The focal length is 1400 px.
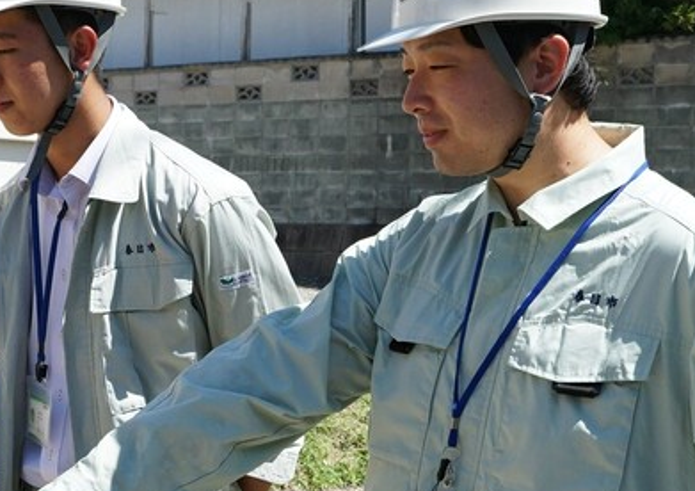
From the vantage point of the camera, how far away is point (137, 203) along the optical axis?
306 centimetres

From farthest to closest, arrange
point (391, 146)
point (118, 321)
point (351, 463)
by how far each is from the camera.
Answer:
point (391, 146) > point (351, 463) > point (118, 321)

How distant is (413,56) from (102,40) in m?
1.19

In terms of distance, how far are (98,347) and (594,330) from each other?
4.22 ft

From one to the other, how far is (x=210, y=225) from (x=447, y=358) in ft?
3.45

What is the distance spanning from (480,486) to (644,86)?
13.4 m

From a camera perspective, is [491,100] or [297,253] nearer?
[491,100]

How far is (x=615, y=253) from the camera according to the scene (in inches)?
80.2

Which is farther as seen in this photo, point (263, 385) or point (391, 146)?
point (391, 146)

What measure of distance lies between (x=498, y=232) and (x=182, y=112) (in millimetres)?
17210

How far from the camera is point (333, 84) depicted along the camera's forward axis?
17567 mm

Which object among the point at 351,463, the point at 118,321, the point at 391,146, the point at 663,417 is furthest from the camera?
the point at 391,146

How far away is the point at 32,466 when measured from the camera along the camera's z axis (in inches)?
117

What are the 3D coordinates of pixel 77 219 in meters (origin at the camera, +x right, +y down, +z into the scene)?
(-0.60, -0.06, 3.08)

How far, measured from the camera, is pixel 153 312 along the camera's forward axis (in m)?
2.99

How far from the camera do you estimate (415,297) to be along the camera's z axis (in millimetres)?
2236

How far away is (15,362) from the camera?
299 cm

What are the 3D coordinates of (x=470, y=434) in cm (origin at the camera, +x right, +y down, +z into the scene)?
(18, 28, 206)

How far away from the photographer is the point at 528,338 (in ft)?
6.67

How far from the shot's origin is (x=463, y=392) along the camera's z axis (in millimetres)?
2082

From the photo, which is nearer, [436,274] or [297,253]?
[436,274]

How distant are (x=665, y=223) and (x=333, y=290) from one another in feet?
2.01

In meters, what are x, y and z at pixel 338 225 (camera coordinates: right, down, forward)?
(-0.11, -0.26, 17.55)
